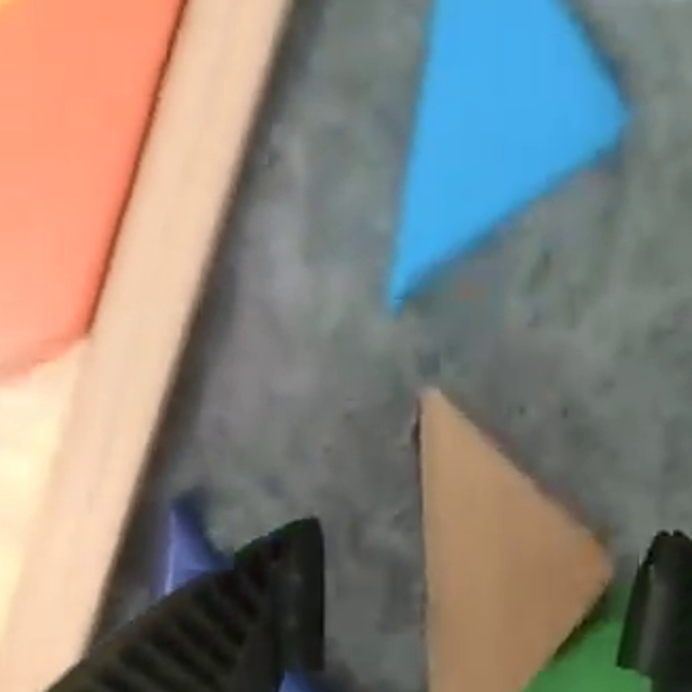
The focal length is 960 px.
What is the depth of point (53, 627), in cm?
12.2
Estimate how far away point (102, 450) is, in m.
0.116
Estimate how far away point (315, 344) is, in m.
0.124
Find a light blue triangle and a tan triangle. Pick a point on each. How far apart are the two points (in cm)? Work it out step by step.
Light blue triangle: at (503, 93), depth ≈ 10.9 cm
Tan triangle: at (498, 568), depth ≈ 12.6 cm
Gap across the image ≈ 5.7 cm
Depth gap = 12.6 − 10.9 = 1.7 cm
Straight-line distance = √(gap across the image² + depth gap²) = √(5.7² + 1.7²) = 5.9 cm
